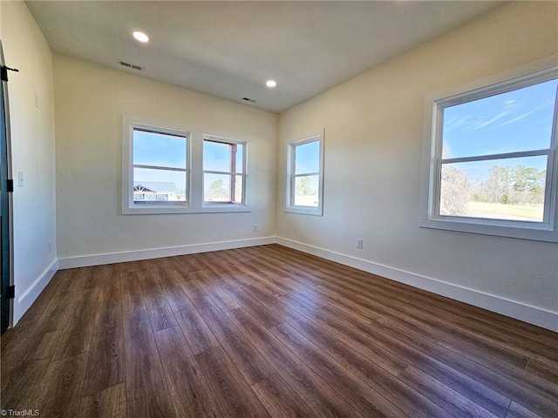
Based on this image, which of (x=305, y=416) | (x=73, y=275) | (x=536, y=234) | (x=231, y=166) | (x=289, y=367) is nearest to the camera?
(x=305, y=416)

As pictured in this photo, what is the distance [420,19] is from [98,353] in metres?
4.00

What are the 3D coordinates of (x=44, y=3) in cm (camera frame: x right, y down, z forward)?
(-227, -199, 225)

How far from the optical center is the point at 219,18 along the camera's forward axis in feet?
7.78

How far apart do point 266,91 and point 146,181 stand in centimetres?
256

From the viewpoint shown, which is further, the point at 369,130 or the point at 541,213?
the point at 369,130

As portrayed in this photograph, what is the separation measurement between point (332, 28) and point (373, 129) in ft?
4.54

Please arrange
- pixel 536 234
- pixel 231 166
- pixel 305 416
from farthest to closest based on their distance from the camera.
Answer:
pixel 231 166, pixel 536 234, pixel 305 416

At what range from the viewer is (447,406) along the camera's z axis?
1.23 metres

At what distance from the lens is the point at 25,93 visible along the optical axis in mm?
2193

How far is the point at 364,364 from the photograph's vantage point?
1521mm

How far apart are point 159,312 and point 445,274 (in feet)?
9.84

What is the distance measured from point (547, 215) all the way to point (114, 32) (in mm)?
4711

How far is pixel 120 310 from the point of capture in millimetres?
2166

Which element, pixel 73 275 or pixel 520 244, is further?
pixel 73 275

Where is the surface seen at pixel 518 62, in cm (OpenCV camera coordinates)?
(217, -133, 211)

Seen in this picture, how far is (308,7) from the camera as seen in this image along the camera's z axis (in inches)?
87.0

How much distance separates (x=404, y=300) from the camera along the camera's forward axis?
2465 millimetres

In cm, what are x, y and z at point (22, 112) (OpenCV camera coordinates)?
(-234, -88, 212)

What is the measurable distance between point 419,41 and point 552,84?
1.32m

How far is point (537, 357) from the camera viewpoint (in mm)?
1625

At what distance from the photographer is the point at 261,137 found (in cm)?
498

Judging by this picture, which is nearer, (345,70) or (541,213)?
(541,213)
